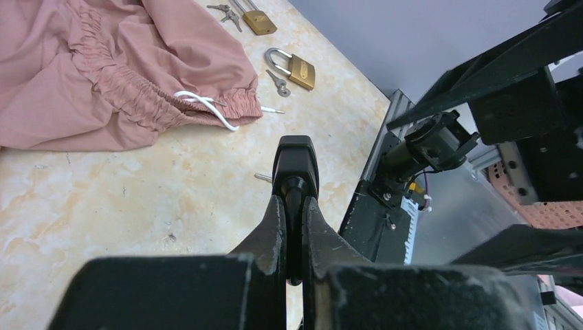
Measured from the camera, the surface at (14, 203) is 23.7 cm away.
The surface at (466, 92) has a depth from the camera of 16.0 cm.
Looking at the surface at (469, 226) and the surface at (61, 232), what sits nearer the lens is the surface at (61, 232).
